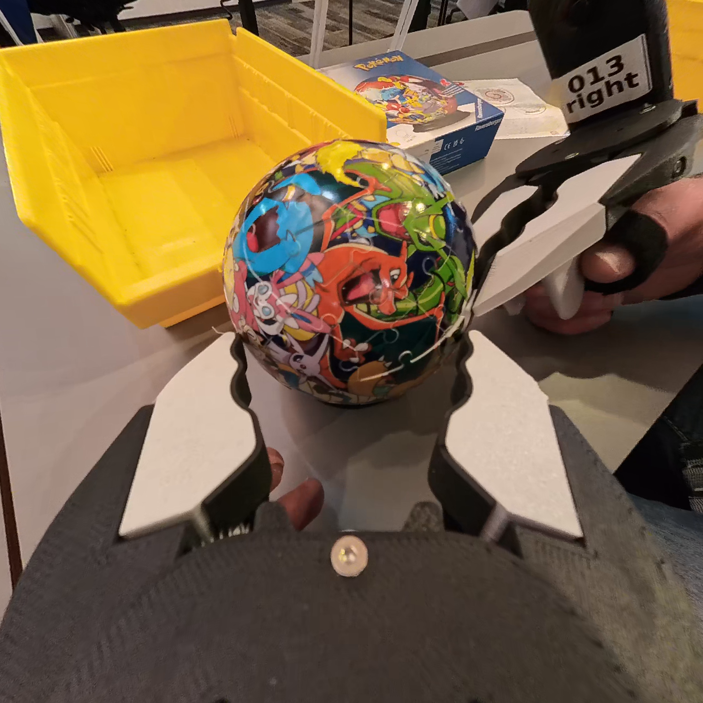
Q1. What's the depth to the paper sheet near (509,103)?
A. 65.9 cm
B. 46.1 cm
A1. B

Q2. depth from camera for the empty yellow bin near (152,159)
A. 35.5 cm
B. 318.4 cm
C. 153.2 cm
D. 73.7 cm
A2. A

Q3. Say the depth of the colourful puzzle ball near (350,266).
A. 20.3 cm
B. 10.1 cm
A3. B

Q4. Is the camera closer to the spot at (123,119) than to the spot at (334,297)?
A. No
B. Yes
A4. A

Q5. Tell me how far into the scene the blue puzzle box near (449,114) sits, measured from the camera.
A. 32.5 cm
B. 16.4 cm
A5. A

Q6. the camera and the spot at (229,86) less than 16 cm apart?
A. No
B. Yes
A6. A

Q7. At what distance from the camera does the spot at (32,317) appear?
A. 12.4 cm
B. 44.8 cm
C. 6.5 cm
D. 23.6 cm
A7. D

